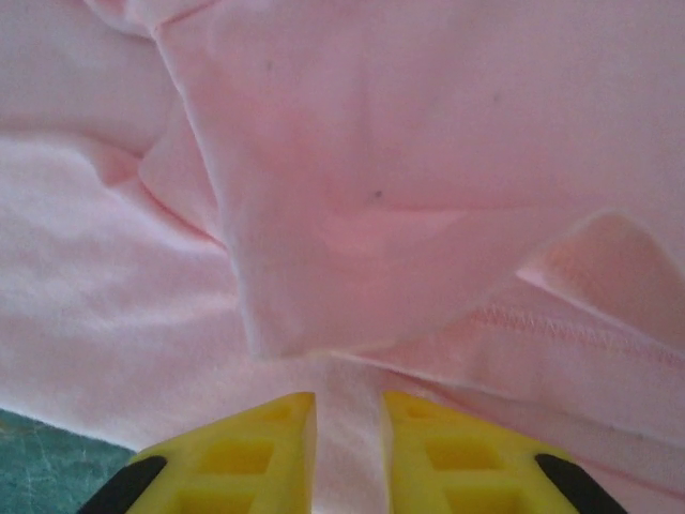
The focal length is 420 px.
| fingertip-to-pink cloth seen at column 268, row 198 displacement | Left by 19 mm, up by 40 mm, forward by 28 mm |
